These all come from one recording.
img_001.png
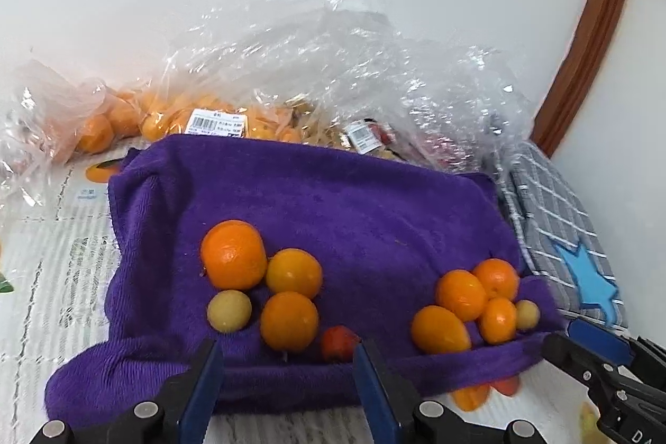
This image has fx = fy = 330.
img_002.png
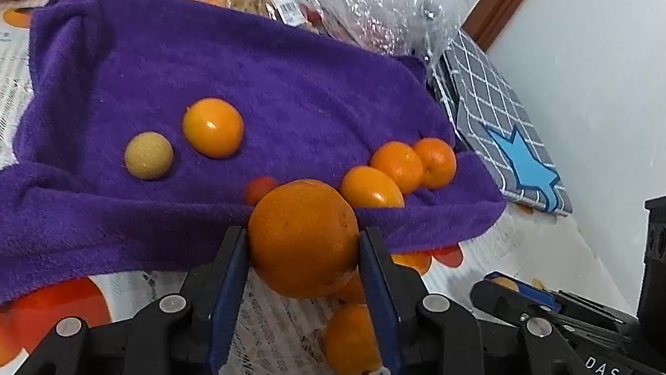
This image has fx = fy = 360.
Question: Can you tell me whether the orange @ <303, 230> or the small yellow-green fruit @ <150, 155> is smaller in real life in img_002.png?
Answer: The small yellow-green fruit.

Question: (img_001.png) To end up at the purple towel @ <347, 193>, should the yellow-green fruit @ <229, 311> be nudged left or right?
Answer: Right.

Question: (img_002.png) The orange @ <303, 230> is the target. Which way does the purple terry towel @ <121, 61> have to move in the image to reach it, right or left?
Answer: Right.

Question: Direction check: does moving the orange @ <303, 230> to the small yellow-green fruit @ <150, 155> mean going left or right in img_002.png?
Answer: Left.

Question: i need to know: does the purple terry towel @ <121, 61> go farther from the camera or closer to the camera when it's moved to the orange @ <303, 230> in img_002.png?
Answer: Closer.

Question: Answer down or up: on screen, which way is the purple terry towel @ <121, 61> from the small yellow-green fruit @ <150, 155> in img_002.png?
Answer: Up.

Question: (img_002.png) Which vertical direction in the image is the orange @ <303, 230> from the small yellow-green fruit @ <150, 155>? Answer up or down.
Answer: Down.

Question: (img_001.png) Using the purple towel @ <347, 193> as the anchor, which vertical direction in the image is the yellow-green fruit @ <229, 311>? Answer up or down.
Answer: Down.

